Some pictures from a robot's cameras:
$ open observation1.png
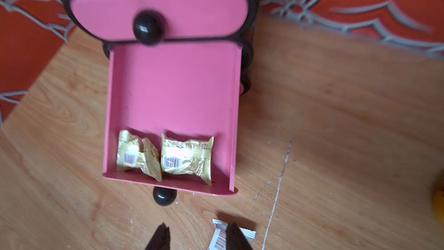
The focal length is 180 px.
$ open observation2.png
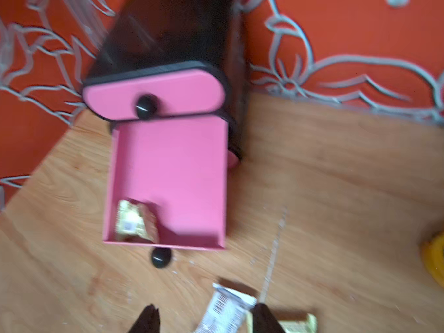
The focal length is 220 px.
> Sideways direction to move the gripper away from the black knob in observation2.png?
right
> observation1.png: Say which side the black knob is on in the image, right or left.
left
